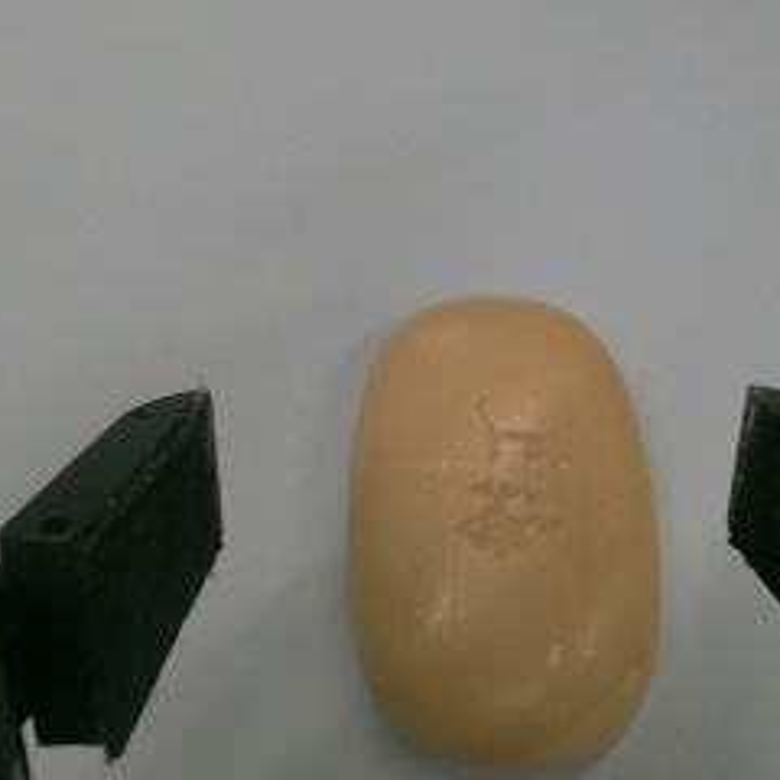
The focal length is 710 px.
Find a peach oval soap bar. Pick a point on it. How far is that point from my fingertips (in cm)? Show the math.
Where the fingertips would meet: pixel (463, 437), depth ≈ 11.4 cm
Peach oval soap bar: pixel (502, 524), depth ≈ 12.6 cm
Forward = object depth − fingertip depth = 12.6 − 11.4 = 1.2 cm
Right of the fingertips ≈ 0.8 cm
Down from the fingertips ≈ 1.6 cm
Straight-line distance = √(forward² + right² + down²) = √(1.2² + 0.8² + 1.6²) = 2.2 cm
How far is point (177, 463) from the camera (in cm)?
8.4
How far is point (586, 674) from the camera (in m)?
0.117
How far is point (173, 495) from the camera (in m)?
0.084
